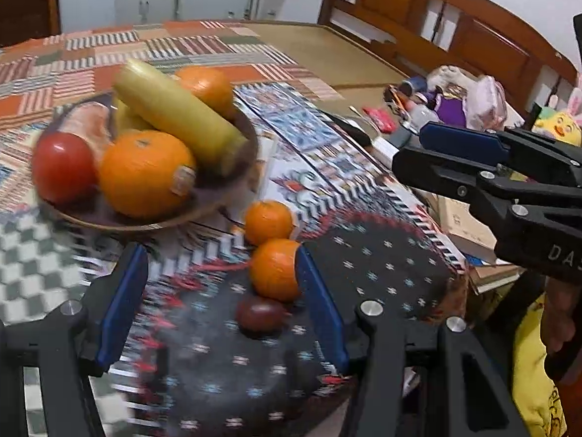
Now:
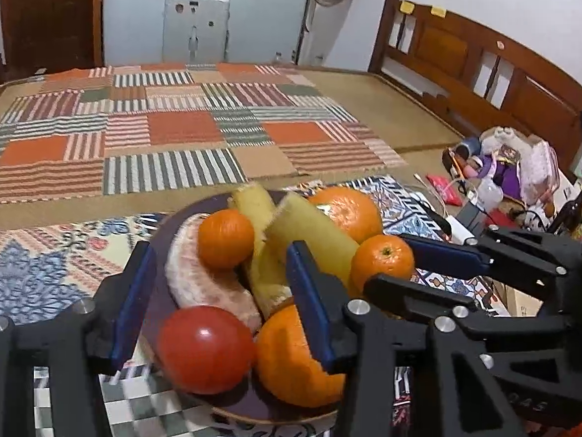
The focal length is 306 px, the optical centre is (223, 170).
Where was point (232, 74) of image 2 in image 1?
[177, 30]
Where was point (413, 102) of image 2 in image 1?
[360, 49]
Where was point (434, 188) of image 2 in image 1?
[369, 118]
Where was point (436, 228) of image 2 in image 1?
[328, 121]
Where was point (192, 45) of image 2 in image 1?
[143, 10]
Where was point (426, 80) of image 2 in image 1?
[373, 28]
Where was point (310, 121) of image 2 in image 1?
[246, 65]
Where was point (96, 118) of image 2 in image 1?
[48, 77]
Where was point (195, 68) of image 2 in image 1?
[142, 28]
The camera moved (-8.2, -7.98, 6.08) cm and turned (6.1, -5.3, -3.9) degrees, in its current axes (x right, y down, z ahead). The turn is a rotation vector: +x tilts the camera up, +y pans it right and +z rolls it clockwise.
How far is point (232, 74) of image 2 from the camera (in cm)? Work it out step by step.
Same point in image 1: (177, 30)
Lens distortion: too large to triangulate
Estimated depth ≈ 116.8 cm
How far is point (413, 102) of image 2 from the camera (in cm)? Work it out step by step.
Same point in image 1: (360, 49)
Lens distortion: too large to triangulate
Estimated depth ≈ 126.5 cm
